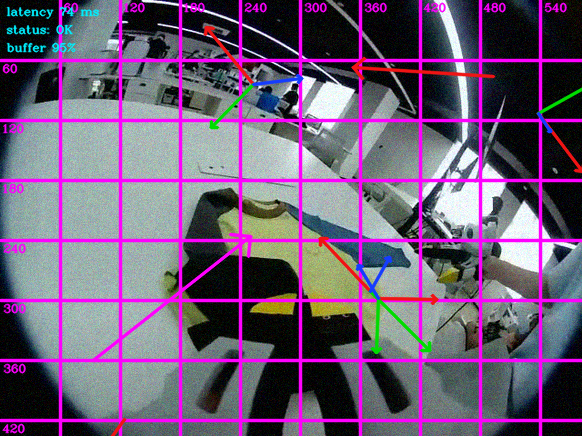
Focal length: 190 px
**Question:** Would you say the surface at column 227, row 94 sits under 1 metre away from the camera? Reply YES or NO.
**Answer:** NO

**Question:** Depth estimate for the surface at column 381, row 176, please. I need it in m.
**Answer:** about 4.73 metres

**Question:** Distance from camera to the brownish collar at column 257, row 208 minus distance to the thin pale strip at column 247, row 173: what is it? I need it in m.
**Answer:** about -0.12 metres

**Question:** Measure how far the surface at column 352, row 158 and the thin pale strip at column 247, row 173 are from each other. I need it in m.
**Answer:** about 4.29 metres

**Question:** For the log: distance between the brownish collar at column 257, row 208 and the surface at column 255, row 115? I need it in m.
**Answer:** about 2.23 metres

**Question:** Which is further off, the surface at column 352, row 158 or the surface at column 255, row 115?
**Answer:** the surface at column 352, row 158

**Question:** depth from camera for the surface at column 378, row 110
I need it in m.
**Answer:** about 3.66 metres

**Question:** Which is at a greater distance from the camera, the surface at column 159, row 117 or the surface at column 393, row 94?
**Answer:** the surface at column 393, row 94

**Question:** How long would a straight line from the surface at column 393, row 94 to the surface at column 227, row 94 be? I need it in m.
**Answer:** about 3.63 metres

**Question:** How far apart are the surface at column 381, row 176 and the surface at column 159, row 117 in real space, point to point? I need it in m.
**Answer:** about 5.05 metres

